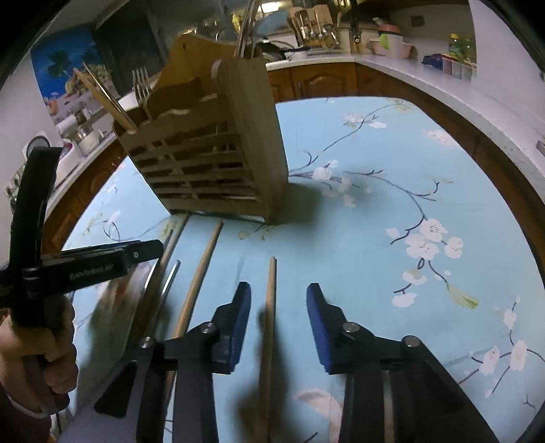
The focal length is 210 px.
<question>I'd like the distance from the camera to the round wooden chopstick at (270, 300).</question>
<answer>14.0 cm.</answer>
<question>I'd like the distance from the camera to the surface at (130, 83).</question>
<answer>130.7 cm.</answer>
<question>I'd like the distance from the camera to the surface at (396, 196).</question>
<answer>17.1 cm.</answer>
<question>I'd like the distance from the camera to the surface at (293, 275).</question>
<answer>14.8 cm.</answer>
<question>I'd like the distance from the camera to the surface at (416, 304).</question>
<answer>11.0 cm.</answer>
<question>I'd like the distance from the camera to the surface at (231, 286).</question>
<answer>15.3 cm.</answer>
